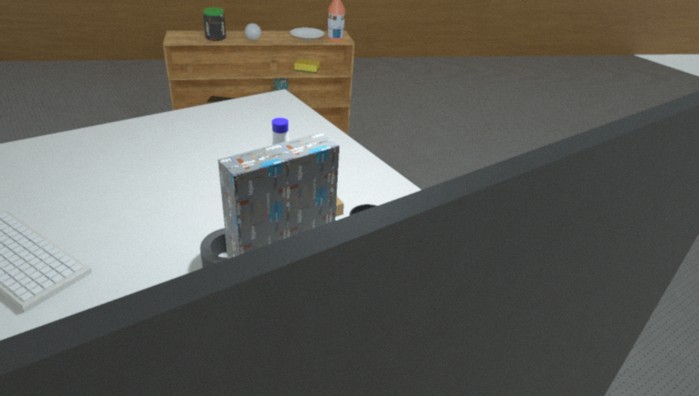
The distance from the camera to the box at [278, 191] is 31.9 inches.
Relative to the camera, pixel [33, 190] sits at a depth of 46.6 inches.
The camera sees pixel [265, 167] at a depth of 30.3 inches.
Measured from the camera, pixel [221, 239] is 40.3 inches away.
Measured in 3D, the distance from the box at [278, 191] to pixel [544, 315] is 17.4 inches.
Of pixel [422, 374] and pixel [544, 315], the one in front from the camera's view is pixel [422, 374].
